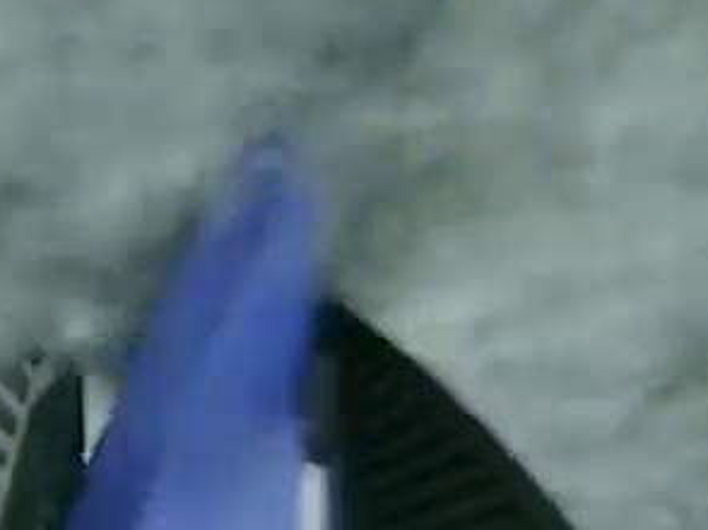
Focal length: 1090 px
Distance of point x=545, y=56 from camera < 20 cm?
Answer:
yes
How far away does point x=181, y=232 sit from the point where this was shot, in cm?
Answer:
10.5
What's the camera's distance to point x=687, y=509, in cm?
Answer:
17.0
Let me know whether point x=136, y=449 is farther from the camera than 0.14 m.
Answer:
no
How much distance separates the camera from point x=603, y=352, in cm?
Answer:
13.6
